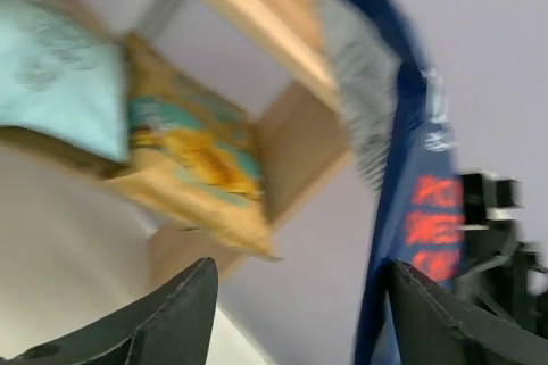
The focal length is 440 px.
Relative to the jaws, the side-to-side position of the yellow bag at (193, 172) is 4.8 inches to the left.
